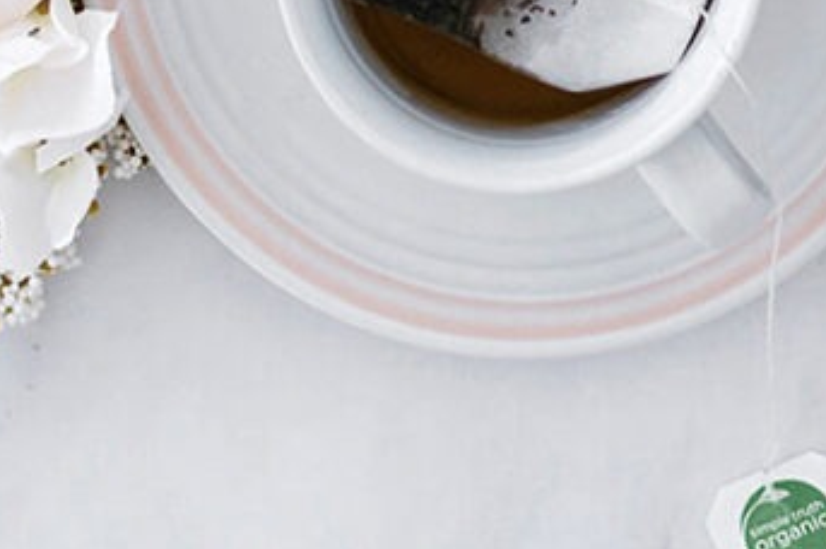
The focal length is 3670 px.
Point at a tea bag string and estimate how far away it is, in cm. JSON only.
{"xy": [774, 270], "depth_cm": 66.1}
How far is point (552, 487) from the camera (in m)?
0.685
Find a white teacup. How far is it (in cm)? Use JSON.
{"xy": [581, 140], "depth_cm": 64.0}
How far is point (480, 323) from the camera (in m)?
0.665
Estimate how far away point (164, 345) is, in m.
0.684
